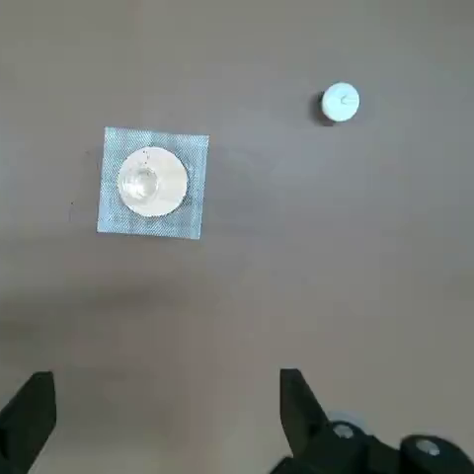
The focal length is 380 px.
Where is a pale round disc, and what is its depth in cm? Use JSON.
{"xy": [152, 175], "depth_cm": 45.2}
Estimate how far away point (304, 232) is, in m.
0.59
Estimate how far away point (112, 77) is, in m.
0.56
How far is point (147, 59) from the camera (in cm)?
55.9
